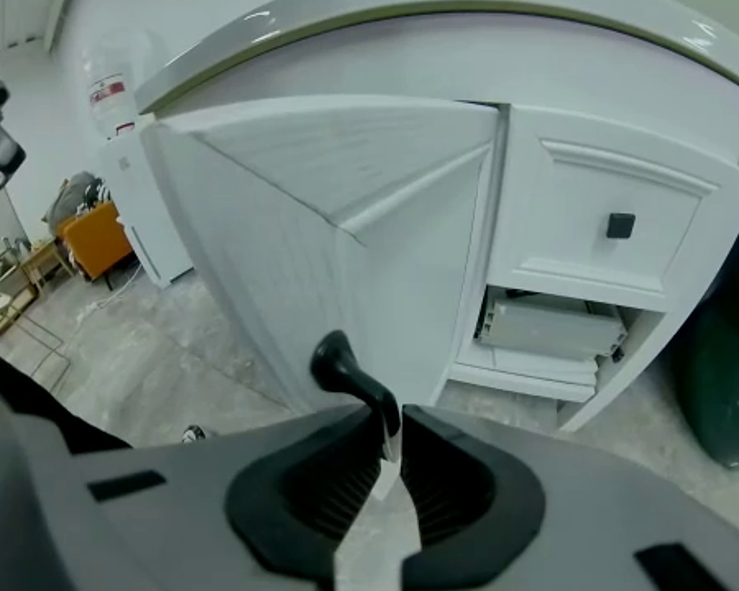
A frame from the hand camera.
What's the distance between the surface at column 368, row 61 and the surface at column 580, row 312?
46.6 cm
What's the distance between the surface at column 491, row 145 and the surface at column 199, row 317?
122.7 cm
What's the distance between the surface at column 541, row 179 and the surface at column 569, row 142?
4.8 cm
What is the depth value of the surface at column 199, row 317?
101.6 cm
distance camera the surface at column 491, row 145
21.2 cm
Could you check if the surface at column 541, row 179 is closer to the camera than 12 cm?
no
